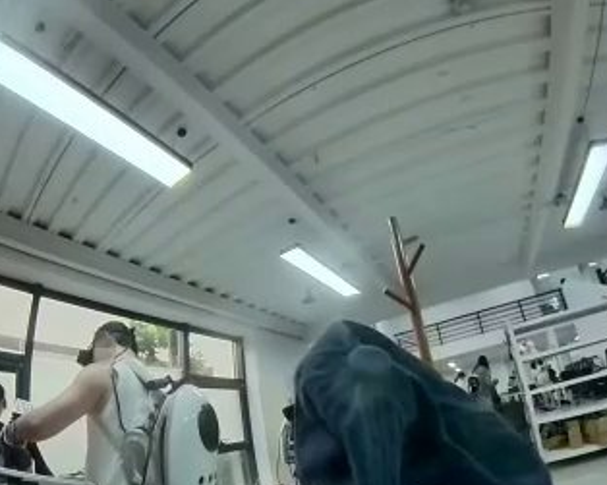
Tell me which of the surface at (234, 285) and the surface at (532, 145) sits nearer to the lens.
surface at (532, 145)
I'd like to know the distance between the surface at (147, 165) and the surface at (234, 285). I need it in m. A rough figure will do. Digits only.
2.0
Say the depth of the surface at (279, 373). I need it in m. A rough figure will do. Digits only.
3.9
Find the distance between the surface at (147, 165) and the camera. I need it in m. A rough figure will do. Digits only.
1.6
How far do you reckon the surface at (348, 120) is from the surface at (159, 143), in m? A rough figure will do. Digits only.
1.1
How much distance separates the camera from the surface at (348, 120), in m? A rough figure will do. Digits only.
1.9
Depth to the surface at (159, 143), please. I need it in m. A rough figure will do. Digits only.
1.6
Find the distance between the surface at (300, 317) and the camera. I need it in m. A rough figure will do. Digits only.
4.4
